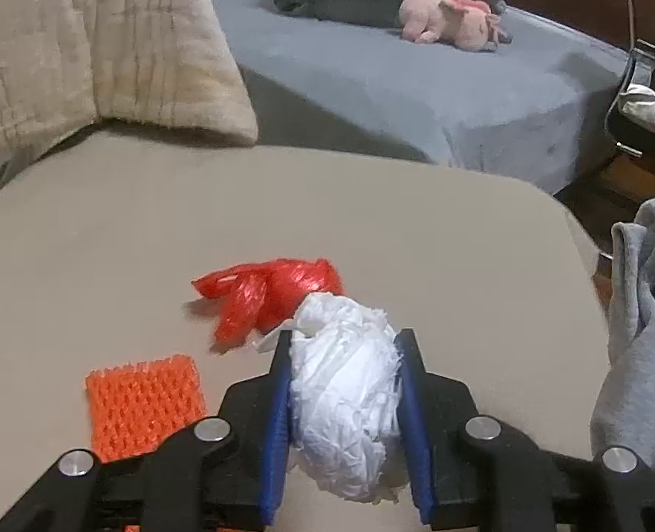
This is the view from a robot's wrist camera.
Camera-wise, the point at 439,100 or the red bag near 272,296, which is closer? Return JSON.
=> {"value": "red bag near 272,296"}
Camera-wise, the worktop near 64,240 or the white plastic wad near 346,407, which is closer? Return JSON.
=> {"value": "white plastic wad"}
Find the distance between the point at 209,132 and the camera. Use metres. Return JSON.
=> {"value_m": 0.476}
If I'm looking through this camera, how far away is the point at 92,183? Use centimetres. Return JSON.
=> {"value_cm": 38.8}
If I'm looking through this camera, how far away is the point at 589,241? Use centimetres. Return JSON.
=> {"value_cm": 45.7}
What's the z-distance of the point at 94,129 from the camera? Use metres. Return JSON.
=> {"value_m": 0.465}
